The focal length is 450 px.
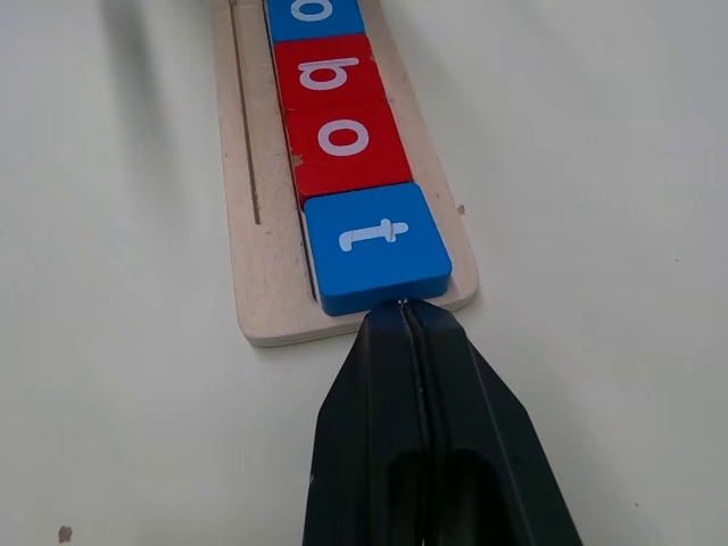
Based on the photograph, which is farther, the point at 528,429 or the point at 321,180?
the point at 321,180

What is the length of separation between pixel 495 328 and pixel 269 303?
0.187 feet

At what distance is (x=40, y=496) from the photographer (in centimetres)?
10.0

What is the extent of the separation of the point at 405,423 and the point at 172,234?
9.4cm

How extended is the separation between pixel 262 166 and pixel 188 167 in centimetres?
2.6

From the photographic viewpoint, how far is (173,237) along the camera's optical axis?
0.127 meters

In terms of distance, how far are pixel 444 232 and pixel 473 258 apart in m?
0.010

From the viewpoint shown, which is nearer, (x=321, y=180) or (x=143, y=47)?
(x=321, y=180)

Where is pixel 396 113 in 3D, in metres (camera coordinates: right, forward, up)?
(0.012, 0.138, 0.049)

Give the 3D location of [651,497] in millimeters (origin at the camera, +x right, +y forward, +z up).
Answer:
(66, 101, -51)

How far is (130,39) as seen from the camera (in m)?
0.161

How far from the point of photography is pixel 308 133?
12.3cm

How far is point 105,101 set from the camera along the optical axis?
0.150 m

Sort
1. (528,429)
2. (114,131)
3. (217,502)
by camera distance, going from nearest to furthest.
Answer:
1. (528,429)
2. (217,502)
3. (114,131)

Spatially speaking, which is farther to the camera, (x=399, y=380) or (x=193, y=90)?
(x=193, y=90)

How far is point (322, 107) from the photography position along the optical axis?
5.02 inches

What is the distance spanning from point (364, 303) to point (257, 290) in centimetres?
2.7

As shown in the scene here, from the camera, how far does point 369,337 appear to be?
0.252ft

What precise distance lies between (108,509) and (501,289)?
0.108m

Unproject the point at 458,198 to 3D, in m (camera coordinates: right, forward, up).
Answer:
(0.029, 0.131, 0.022)

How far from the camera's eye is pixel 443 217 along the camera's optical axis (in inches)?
4.77

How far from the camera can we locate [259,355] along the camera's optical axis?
11.2cm

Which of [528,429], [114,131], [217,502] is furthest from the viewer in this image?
[114,131]
